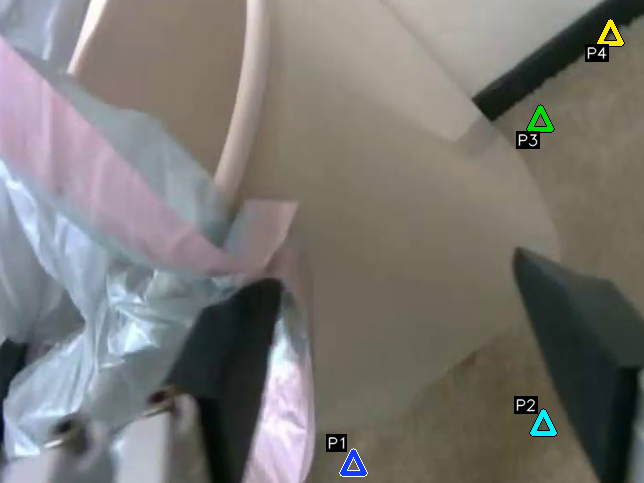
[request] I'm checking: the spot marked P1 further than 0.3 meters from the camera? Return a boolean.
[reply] true
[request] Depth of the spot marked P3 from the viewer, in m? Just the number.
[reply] 0.692
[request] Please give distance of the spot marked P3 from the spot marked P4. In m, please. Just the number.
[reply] 0.138
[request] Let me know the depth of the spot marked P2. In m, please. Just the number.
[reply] 0.522
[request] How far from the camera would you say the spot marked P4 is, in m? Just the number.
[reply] 0.640
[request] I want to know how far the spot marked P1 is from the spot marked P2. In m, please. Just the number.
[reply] 0.303
